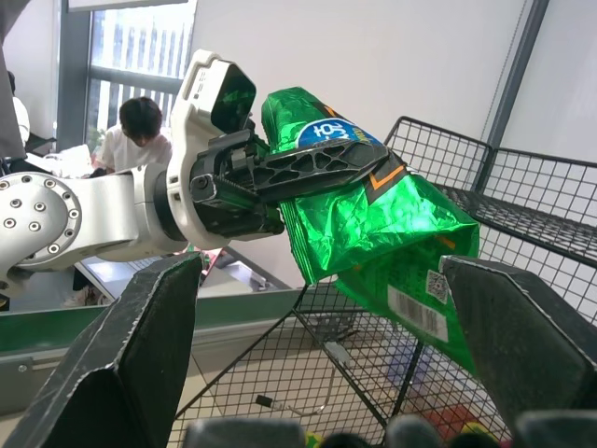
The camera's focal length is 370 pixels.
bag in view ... yes
